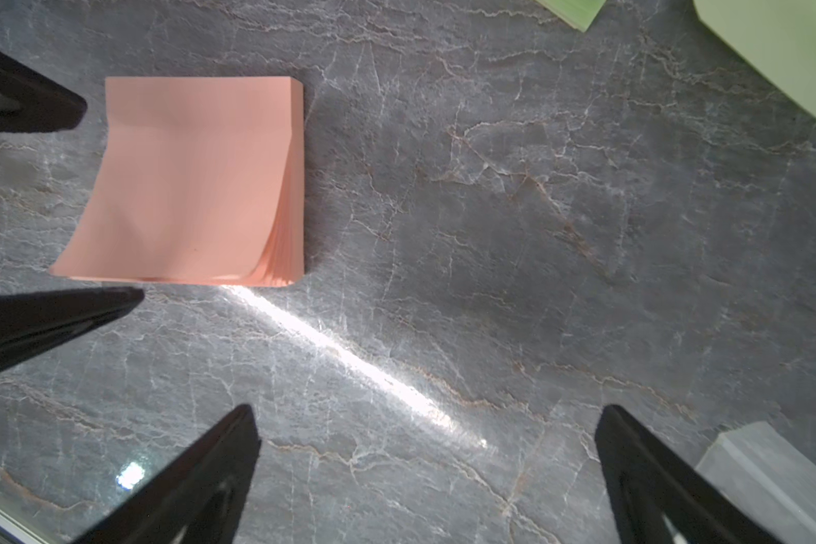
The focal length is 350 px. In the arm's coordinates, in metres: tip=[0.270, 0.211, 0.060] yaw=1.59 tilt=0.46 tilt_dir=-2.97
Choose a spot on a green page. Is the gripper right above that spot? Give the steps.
Green page: pixel (778, 1)
Going straight down, the gripper lands at: (436, 354)
Error right in the image ≈ 0.127 m
Error up in the image ≈ 0.130 m
Image right, in the arm's axes = (cos(yaw), sin(yaw)) = (cos(1.59), sin(1.59)) = (-0.019, 1.000)
Image up, in the arm's axes = (-sin(yaw), cos(yaw)) = (-1.000, -0.019)
Move = error right * image right + error up * image up = 0.127 * (-0.019, 1.000) + 0.130 * (-1.000, -0.019) = (-0.132, 0.125) m
Goal = tip + move = (0.270, 0.211) + (-0.132, 0.125) = (0.138, 0.336) m
Distance to move = sqrt((-0.132)^2 + 0.125^2) = 0.182 m
Lined up (within 0.02 m)? 0.182 >= 0.02, so no
